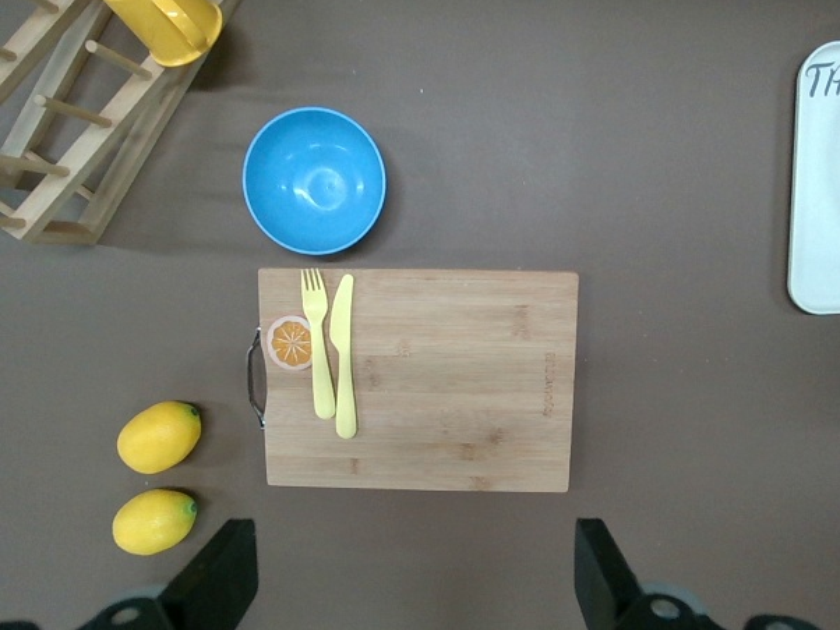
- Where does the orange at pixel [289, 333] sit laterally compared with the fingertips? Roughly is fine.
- My estimate is 0.16 m to the left.
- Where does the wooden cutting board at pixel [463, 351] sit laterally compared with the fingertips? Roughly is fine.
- My estimate is 0.02 m to the right.
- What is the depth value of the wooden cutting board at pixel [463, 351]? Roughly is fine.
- 0.56 m, roughly.
